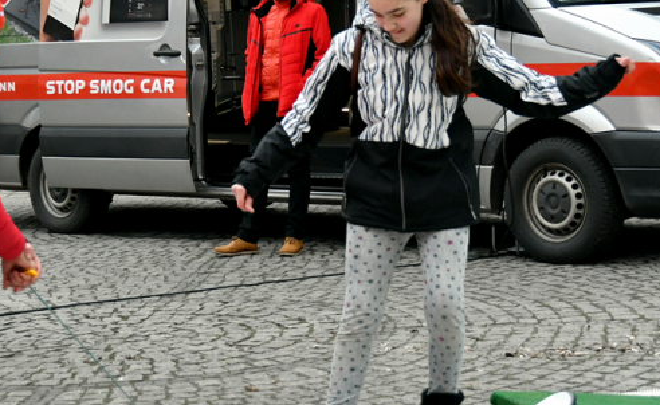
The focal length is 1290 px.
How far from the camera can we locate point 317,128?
399cm

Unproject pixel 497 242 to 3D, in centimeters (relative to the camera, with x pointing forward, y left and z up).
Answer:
(869, -112, -27)

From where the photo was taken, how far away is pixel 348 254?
404cm

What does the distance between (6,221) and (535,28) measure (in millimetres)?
4845

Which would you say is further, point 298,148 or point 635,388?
point 635,388

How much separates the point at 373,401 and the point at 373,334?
1.10 meters

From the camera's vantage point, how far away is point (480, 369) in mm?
5506

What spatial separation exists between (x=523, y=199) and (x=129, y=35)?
10.9 feet

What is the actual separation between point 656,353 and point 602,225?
2029 millimetres

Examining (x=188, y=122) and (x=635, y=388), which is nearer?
(x=635, y=388)

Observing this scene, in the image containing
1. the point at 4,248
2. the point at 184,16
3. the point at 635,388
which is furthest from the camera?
the point at 184,16

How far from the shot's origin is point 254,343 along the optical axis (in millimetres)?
6152

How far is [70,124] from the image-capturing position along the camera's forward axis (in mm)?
9871

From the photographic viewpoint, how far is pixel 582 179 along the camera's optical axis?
766cm

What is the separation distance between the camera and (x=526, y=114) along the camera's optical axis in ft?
13.4

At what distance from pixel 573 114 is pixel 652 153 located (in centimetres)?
51

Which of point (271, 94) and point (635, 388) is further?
point (271, 94)

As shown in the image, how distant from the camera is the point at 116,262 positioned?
8905mm

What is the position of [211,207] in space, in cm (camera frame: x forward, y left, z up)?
(1201, 110, -4)

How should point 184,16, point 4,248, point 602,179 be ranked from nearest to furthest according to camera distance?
point 4,248 → point 602,179 → point 184,16

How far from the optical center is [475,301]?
6.93 m

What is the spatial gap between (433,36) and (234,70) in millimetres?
7510

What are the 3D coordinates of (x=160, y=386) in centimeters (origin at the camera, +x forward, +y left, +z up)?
(540, 71, -78)
